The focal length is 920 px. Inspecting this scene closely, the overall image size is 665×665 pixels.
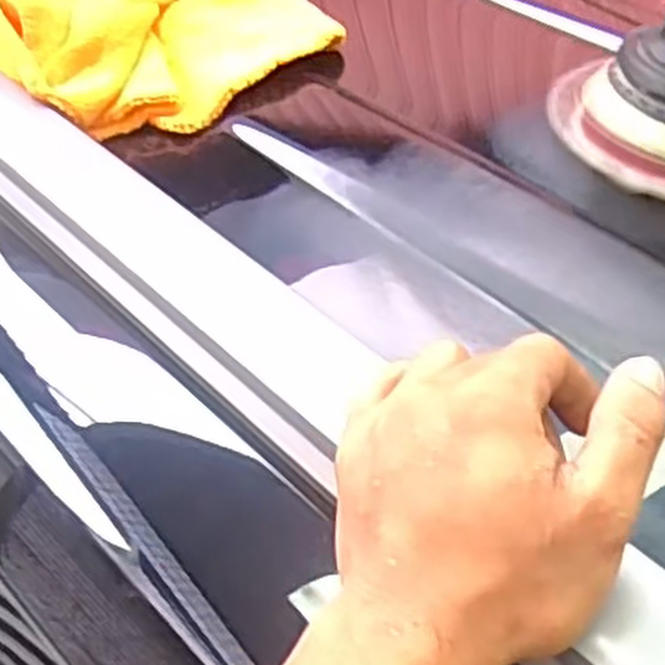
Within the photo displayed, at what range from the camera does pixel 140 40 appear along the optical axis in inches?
23.10

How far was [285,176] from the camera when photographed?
522 millimetres

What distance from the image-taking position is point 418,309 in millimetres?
437

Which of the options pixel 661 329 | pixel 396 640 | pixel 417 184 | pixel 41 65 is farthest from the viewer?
pixel 41 65

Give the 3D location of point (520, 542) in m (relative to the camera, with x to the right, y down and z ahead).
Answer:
(0.056, 0.063, 0.272)

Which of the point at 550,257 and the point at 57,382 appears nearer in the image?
the point at 550,257

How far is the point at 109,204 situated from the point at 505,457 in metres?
0.265

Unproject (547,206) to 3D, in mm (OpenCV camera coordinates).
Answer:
(112, -66, 481)

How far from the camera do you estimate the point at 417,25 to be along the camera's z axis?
69.7cm

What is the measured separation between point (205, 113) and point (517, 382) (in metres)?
0.334

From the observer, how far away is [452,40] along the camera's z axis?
0.720 m

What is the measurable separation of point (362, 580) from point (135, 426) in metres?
0.236

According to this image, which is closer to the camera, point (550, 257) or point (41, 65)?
point (550, 257)

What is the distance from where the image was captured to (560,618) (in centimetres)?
27.2

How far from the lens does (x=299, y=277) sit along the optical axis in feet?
1.488

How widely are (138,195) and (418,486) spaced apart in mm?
245

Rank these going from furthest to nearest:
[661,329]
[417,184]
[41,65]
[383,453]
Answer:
[41,65] → [417,184] → [661,329] → [383,453]

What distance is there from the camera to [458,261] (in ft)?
1.492

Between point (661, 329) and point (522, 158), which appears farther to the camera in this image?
point (522, 158)

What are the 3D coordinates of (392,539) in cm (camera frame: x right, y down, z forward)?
(1.9, 6.6, 29.2)

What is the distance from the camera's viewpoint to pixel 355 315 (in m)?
0.433

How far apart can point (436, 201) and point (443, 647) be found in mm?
271

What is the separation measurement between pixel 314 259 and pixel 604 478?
0.228 meters
